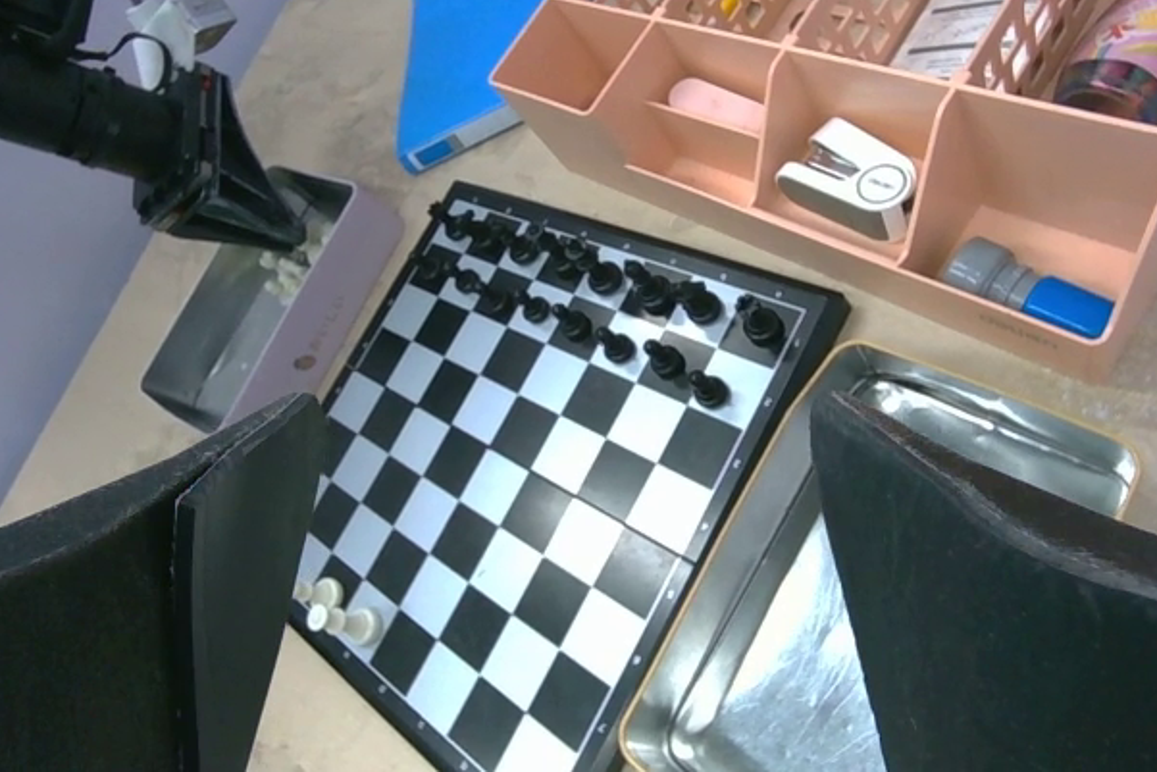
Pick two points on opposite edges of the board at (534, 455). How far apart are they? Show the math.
Physical size ≈ 27.7 cm
Endpoints: (395, 723), (647, 240)
Size in the image = sqrt((647 - 395)^2 + (723 - 240)^2) = 545 px
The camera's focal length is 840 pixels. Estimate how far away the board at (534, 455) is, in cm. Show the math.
Distance = focal length * physical size / size in the image = 840 * 27.7 / 545 = 42.7 cm
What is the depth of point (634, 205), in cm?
49.4
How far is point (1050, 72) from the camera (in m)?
0.386
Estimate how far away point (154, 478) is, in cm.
10.1
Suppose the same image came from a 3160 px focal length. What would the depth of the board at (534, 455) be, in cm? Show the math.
Distance = focal length * physical size / size in the image = 3160 * 27.7 / 545 = 160.6 cm
